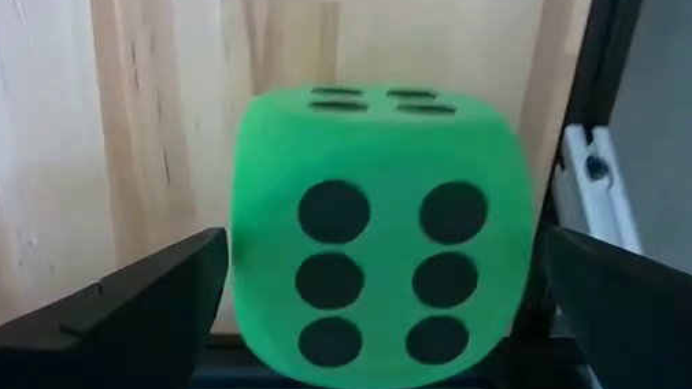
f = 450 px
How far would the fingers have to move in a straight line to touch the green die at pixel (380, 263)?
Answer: approx. 0.6 cm
